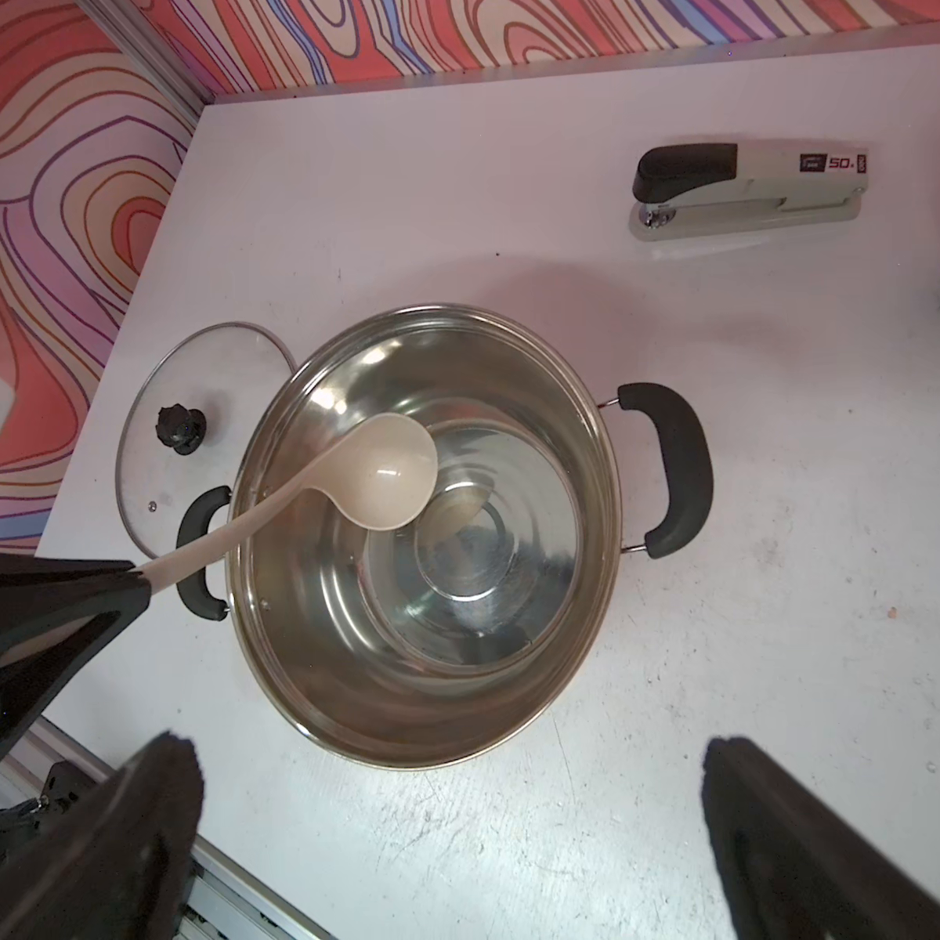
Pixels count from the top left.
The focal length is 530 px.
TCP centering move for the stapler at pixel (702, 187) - right by 16.8 cm; up by 8.8 cm
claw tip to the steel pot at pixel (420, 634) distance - 33.2 cm
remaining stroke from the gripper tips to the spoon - 27.7 cm
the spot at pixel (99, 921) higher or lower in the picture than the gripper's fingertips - lower
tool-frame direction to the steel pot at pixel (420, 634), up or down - down
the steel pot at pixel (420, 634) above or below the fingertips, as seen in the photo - above
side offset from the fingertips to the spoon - left by 6.6 cm
